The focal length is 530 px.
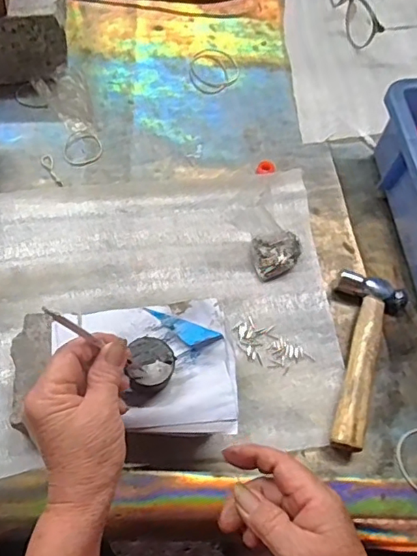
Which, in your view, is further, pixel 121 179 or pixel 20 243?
pixel 121 179

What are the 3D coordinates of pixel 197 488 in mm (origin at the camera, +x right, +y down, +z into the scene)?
(-10, 166, 405)

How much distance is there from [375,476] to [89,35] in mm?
533

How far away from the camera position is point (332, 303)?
1.647ft

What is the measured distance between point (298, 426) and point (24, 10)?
17.63 inches

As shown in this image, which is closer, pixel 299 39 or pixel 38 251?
pixel 38 251

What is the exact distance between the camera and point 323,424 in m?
0.44

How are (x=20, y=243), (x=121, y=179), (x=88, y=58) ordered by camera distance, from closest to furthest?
(x=20, y=243)
(x=121, y=179)
(x=88, y=58)

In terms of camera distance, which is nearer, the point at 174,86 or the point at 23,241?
the point at 23,241

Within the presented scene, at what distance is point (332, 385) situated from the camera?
1.511ft

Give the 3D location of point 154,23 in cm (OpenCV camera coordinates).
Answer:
(-6.5, -28.4, 62.6)

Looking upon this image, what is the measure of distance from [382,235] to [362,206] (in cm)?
3.5

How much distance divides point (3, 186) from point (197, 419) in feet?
0.98

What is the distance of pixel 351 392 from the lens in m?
0.45

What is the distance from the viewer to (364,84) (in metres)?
0.62

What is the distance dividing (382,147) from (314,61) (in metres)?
0.14

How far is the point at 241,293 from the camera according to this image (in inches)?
19.18

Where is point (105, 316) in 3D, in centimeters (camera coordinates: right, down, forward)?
(-8.2, 3.2, 40.9)

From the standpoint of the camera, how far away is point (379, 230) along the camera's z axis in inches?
21.38

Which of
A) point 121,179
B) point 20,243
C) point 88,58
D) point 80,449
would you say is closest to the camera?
point 80,449

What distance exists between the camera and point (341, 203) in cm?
55.0

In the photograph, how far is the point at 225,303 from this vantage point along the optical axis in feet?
1.57

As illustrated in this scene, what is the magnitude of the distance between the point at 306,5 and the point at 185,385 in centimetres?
48.4
